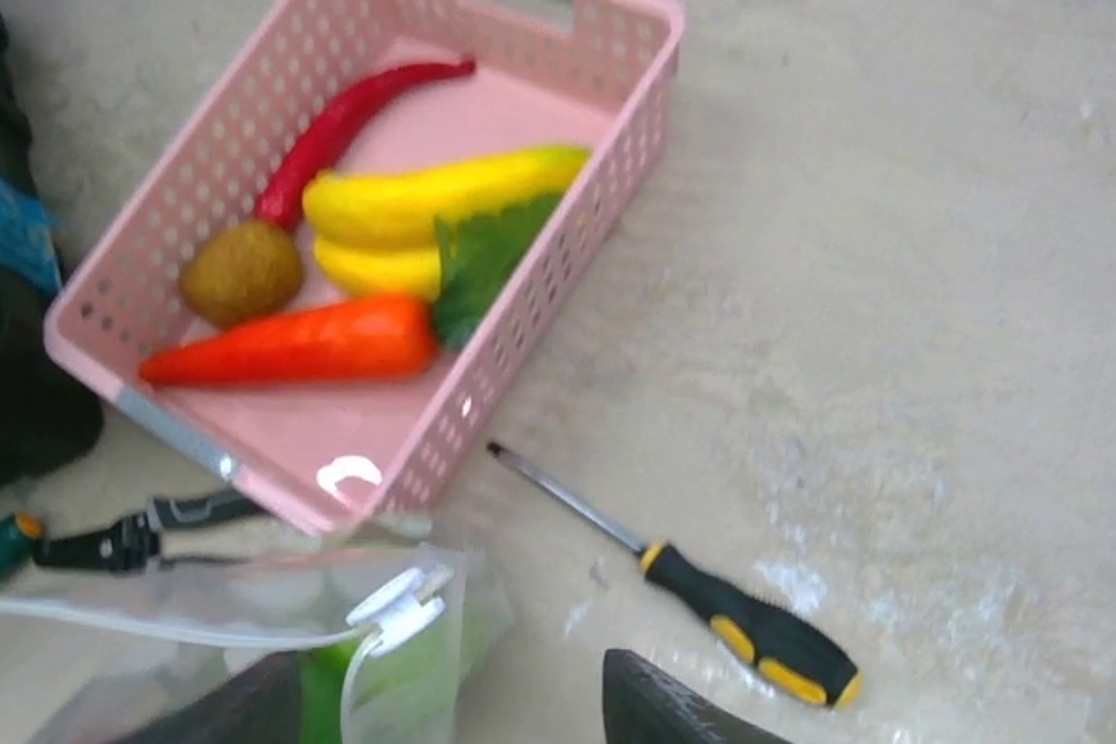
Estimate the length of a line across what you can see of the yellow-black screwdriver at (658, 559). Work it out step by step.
True span ≈ 19.8 cm
Edge pixels: (494, 442), (851, 697)
Apparent span = √((851 - 494)² + (697 - 442)²) = 439 px
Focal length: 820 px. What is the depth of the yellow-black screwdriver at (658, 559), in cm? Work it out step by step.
Distance from the camera = focal length · true span / apparent span = 820 · 19.8 / 439 = 37.0 cm
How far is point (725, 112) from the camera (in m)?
0.449
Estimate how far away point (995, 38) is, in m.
0.423
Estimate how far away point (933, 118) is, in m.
0.420
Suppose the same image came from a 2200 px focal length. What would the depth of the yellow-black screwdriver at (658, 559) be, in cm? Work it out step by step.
Distance from the camera = focal length · true span / apparent span = 2200 · 19.8 / 439 = 99.2 cm
